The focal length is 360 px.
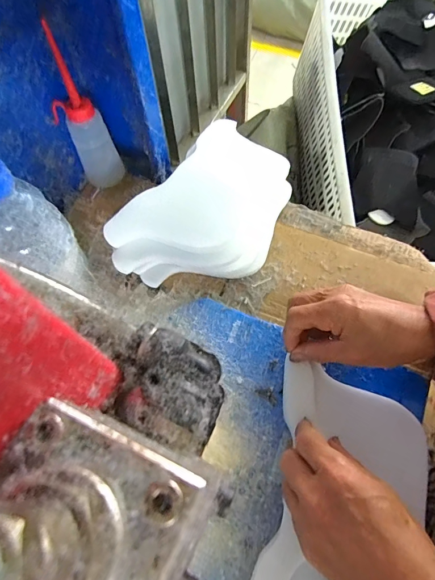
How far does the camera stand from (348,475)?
263 millimetres

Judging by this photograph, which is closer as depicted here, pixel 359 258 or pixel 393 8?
pixel 359 258

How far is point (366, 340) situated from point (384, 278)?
14.6cm

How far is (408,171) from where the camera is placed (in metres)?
0.62

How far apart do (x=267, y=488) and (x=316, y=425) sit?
0.07 meters

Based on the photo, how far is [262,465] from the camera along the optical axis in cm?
34.8

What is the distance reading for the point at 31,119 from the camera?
401 millimetres

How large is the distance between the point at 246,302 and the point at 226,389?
10.1 cm

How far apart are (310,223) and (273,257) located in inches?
3.18

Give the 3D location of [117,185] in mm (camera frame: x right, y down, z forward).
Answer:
(-139, -145, 507)

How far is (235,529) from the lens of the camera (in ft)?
1.07

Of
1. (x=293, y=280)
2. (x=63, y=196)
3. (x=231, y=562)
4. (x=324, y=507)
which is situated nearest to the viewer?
(x=324, y=507)

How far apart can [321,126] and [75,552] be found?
0.70 m

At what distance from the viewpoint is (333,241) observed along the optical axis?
17.82 inches

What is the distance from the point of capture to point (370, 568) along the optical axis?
9.45 inches

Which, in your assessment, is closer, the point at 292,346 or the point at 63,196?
the point at 292,346

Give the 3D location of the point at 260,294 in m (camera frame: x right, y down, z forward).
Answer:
(0.051, 0.006, 0.427)

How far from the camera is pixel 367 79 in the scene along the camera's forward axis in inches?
25.60

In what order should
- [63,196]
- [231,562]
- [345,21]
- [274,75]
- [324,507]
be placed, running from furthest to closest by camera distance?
[274,75] > [345,21] > [63,196] > [231,562] > [324,507]

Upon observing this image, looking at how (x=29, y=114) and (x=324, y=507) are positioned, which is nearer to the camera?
(x=324, y=507)

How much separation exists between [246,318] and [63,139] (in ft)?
1.03

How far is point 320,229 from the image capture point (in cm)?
47.7

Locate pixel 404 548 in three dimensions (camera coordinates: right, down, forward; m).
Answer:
(0.122, 0.169, 0.237)
